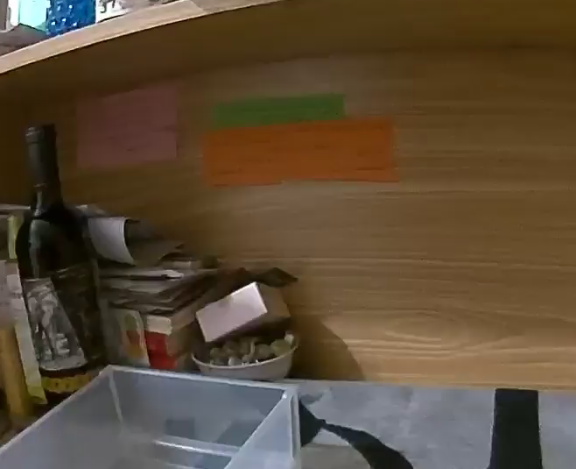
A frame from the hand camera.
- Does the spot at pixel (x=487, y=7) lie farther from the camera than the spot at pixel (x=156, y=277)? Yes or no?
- No.
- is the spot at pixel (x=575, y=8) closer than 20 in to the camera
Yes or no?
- Yes.
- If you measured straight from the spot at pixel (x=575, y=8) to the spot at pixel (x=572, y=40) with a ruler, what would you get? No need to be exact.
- 5 in or so.
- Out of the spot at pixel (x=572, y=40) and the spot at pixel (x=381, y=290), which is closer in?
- The spot at pixel (x=572, y=40) is nearer.
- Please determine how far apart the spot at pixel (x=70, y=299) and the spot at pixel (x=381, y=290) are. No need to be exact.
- It's about 12 in.
